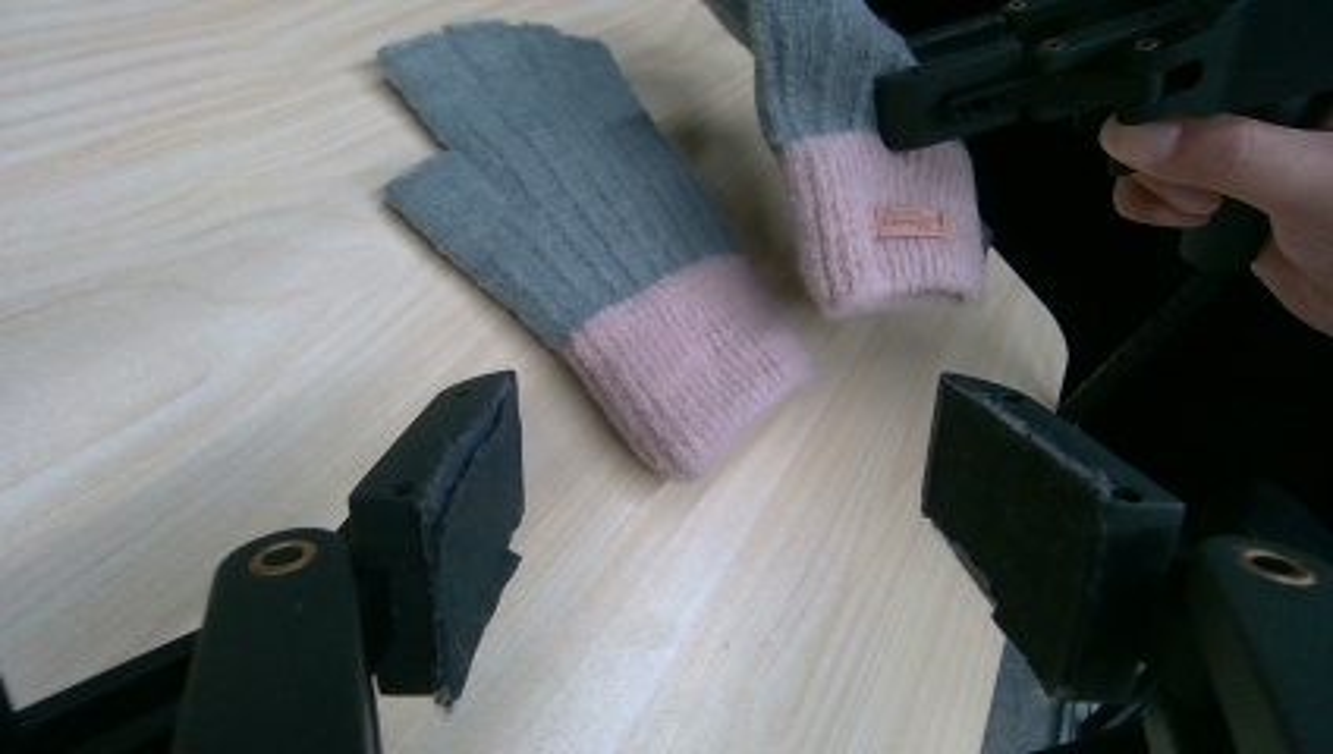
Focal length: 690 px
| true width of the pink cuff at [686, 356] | 5 centimeters |
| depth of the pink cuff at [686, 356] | 20 centimeters |
